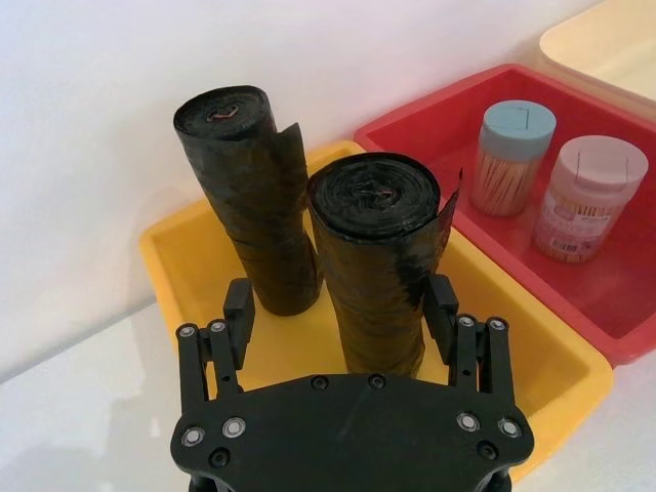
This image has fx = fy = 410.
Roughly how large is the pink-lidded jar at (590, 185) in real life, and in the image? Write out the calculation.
Actual span ≈ 9.1 cm
Opposite edges: (554, 258), (614, 138)
Span in pixels = √((614 − 554)² + (258 − 138)²) = 134 px
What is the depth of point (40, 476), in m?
0.24
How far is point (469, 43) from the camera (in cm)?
35.9
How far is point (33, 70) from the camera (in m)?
0.20
